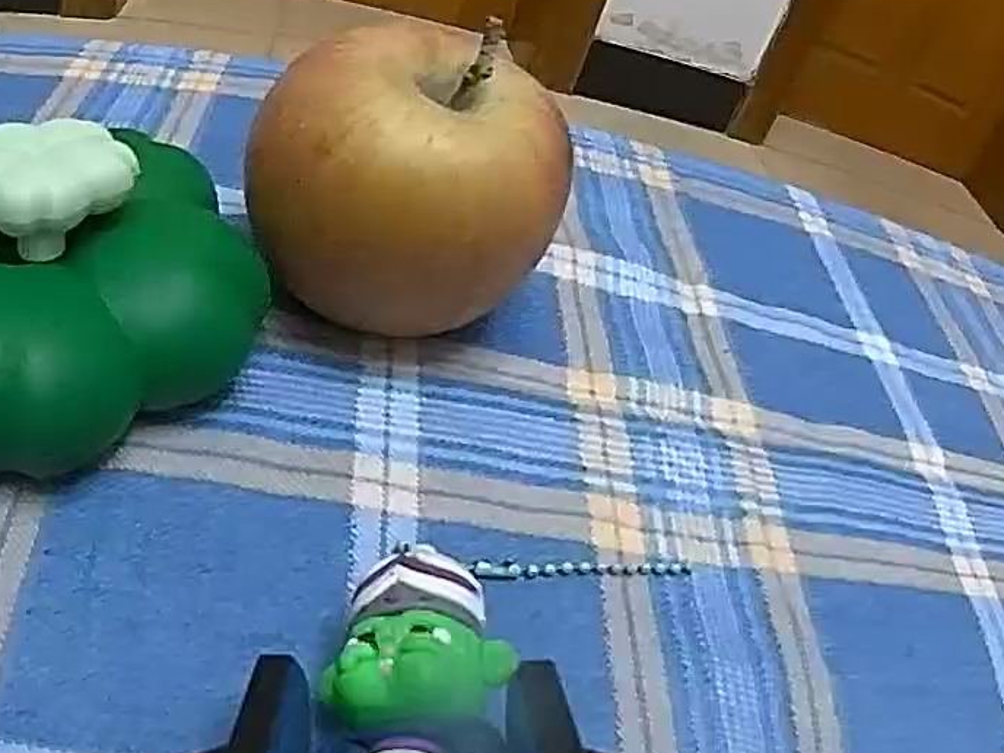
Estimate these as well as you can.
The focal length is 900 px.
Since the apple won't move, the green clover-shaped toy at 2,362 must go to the right in the image to meet it.
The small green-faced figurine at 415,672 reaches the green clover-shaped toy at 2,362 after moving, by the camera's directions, 6.9 cm to the left, 4.3 cm up and 2.5 cm forward.
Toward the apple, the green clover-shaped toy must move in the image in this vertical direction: up.
